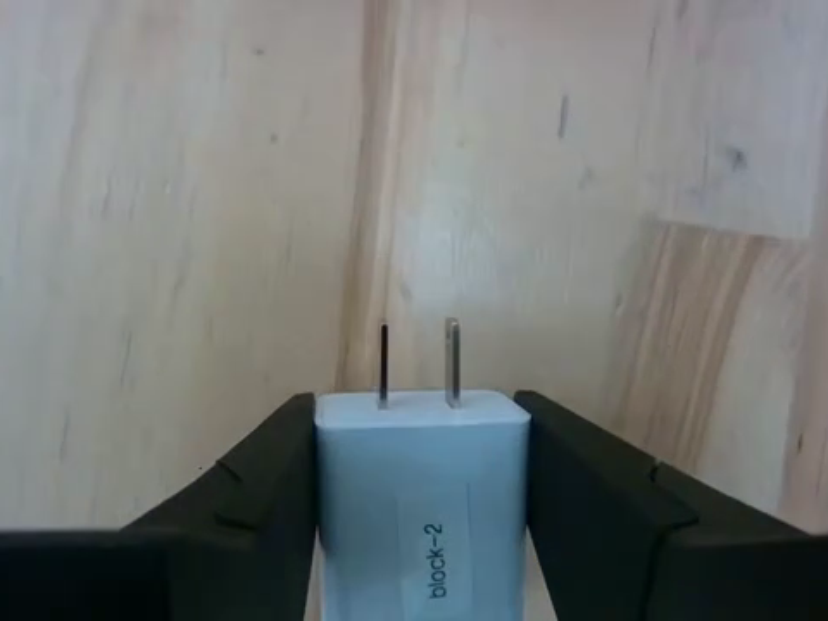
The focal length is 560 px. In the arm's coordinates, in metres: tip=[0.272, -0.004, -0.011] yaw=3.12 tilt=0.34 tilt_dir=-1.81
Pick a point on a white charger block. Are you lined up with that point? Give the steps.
White charger block: pixel (423, 463)
Going straight down, the gripper lands at: (424, 413)
Offset right in the picture ≈ -0.004 m
Offset up in the picture ≈ -0.003 m
Picture right, in the arm's axes = (cos(yaw), sin(yaw)) = (cos(3.12), sin(3.12)) = (-1.000, 0.022)
Picture up, in the arm's axes = (-sin(yaw), cos(yaw)) = (-0.022, -1.000)
Move = offset right * picture right + offset up * picture up = -0.004 * (-1.000, 0.022) + (-0.003) * (-0.022, -1.000) = (0.004, 0.003) m
Goal = tip + move = (0.272, -0.004) + (0.004, 0.003) = (0.276, -0.001) m
Distance to move = sqrt(0.004^2 + 0.003^2) = 0.005 m
Lined up (within 0.02 m)? 0.005 < 0.02, so yes
